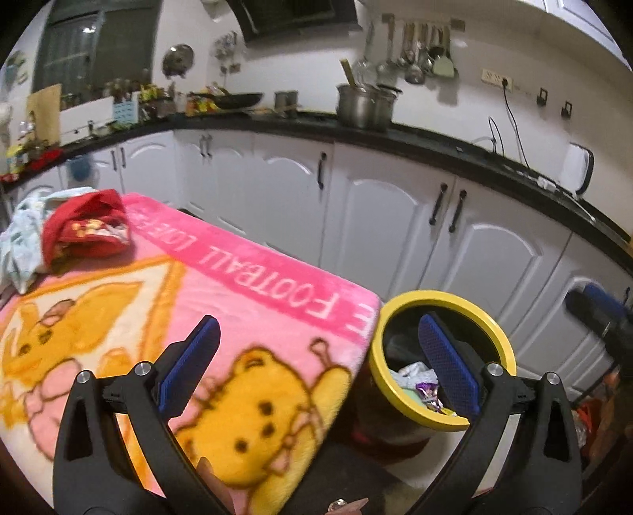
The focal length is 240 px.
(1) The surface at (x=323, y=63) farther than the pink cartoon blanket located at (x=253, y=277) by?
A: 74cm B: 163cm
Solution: A
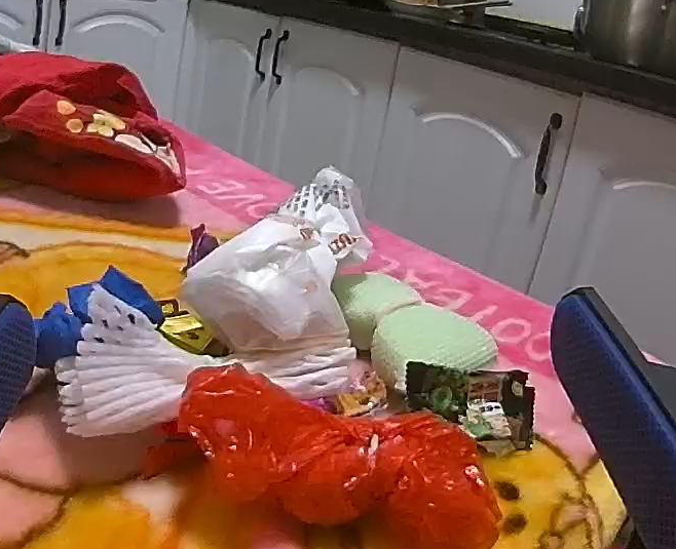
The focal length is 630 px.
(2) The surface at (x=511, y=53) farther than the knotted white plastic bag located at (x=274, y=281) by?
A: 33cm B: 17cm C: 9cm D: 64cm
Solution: D
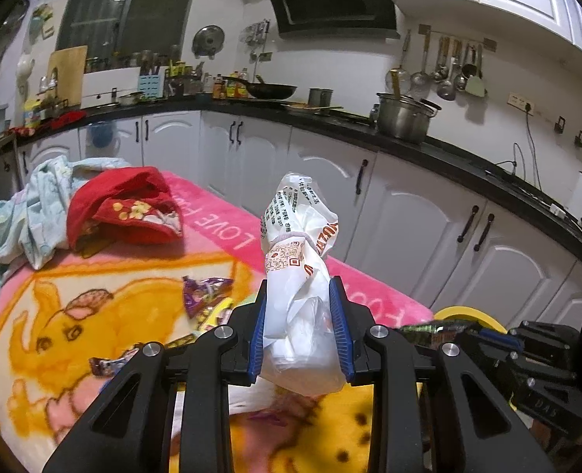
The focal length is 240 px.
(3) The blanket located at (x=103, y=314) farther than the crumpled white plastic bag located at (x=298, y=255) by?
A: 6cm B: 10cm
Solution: B
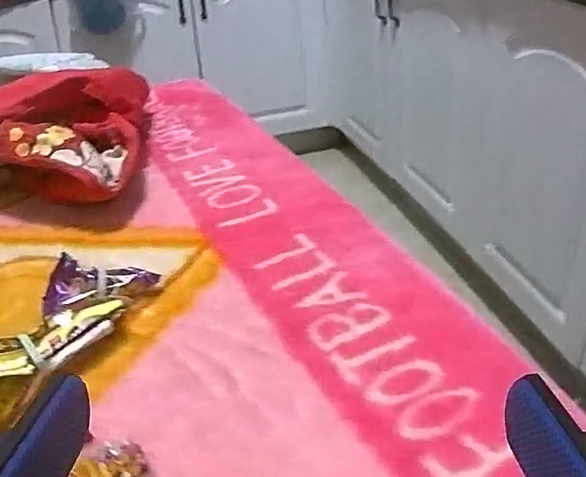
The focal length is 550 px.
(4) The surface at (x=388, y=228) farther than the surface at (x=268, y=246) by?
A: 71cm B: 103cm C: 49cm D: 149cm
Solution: B
